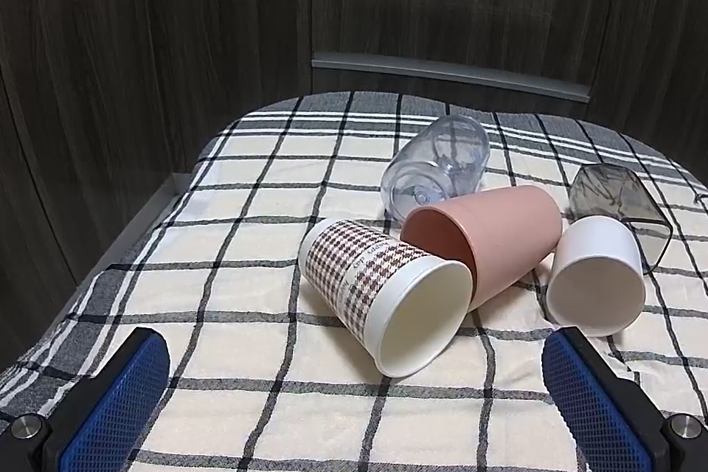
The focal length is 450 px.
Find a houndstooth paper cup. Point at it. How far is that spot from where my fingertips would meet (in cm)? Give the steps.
Where the fingertips would meet: at (355, 321), depth ≈ 13.1 cm
Houndstooth paper cup: at (403, 299), depth ≈ 22.1 cm
Forward = object depth − fingertip depth = 22.1 − 13.1 = 9.0 cm
Right of the fingertips ≈ 2.4 cm
Down from the fingertips ≈ 1.3 cm
Total distance = √(forward² + right² + down²) = √(9.0² + 2.4² + 1.3²) = 9.4 cm
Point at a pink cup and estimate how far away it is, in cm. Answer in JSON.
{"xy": [501, 232], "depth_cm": 27.1}
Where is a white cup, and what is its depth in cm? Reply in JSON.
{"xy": [596, 293], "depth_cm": 26.1}
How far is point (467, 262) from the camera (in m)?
0.259
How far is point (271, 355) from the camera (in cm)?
26.1
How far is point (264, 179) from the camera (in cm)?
42.1
